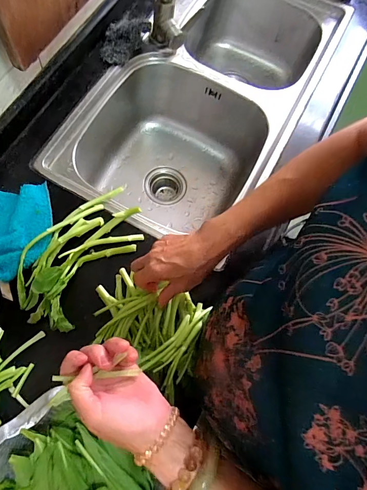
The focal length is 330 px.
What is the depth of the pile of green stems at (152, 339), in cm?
51.2
